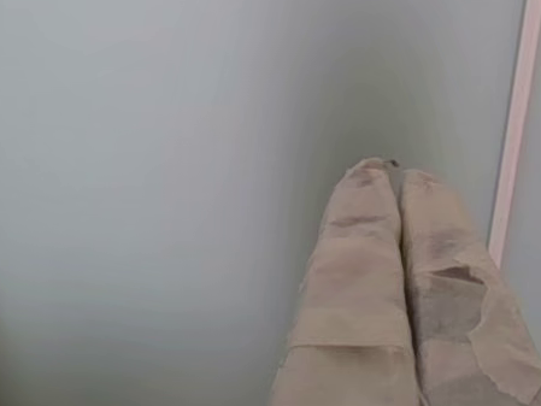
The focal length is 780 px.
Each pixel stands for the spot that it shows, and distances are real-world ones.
**Question:** Distance, the point at <95, 325> to the point at <445, 115>?
**Answer:** 365 mm

**Question:** Distance, the point at <484, 105> to the point at <139, 353>?
**Answer:** 387 mm

**Question:** Distance, the point at <101, 28> to the point at <176, 369>?
**Answer:** 331 mm

**Question:** Depth to the point at <95, 325>, please.
**Answer:** 720 mm

**Question:** Which lies at the greater depth: the point at <139, 353> or the point at <484, 105>?
**Answer:** the point at <139, 353>

